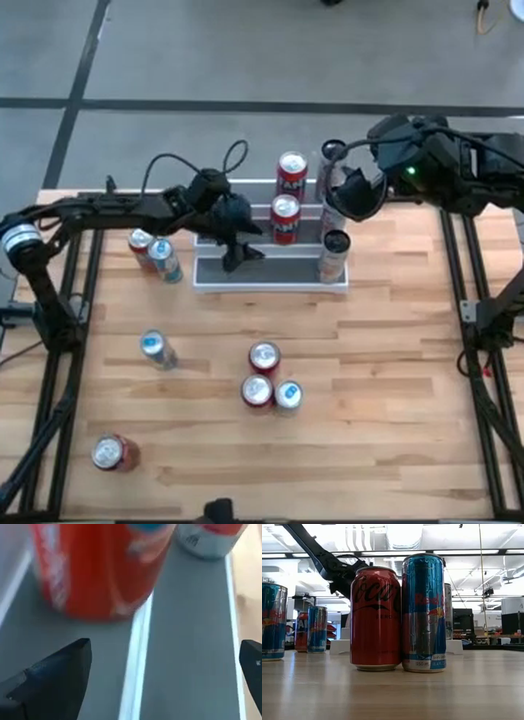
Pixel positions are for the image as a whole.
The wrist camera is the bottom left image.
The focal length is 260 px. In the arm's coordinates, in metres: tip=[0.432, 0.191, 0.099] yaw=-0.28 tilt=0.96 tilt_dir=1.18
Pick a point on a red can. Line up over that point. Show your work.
Red can: at (93, 533)
Spot straight below the gripper: (144, 690)
Error right in the picture ≈ -0.034 m
Error up in the picture ≈ 0.031 m
Picture right, in the arm's axes = (cos(yaw), sin(yaw)) = (cos(-0.28), sin(-0.28)) = (0.961, -0.276)
Picture up, in the arm's axes = (-sin(yaw), cos(yaw)) = (0.276, 0.961)
Move = error right * picture right + error up * picture up = -0.034 * (0.961, -0.276) + 0.031 * (0.276, 0.961) = (-0.024, 0.039) m
Target = tip + move = (0.432, 0.191) + (-0.024, 0.039) = (0.408, 0.230) m
Length of the move = sqrt((-0.024)^2 + 0.039^2) = 0.046 m
Lined up already (within 0.02 m)? 0.046 >= 0.02, so no
